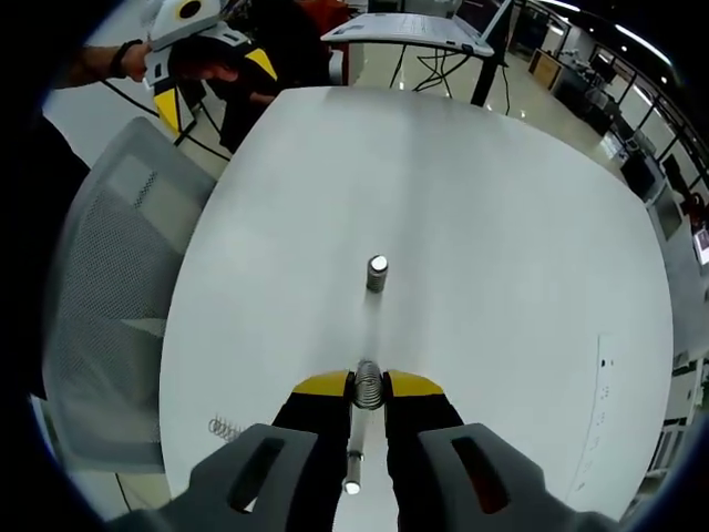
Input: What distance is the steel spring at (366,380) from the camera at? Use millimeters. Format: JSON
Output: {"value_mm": 108}
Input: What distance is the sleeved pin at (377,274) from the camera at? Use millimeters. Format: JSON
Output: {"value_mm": 169}
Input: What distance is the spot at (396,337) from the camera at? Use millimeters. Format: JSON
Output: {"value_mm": 204}
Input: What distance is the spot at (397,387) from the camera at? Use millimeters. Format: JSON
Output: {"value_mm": 92}
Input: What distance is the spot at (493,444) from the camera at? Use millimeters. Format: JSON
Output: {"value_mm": 45}
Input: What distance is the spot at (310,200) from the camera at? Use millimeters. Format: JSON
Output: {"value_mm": 255}
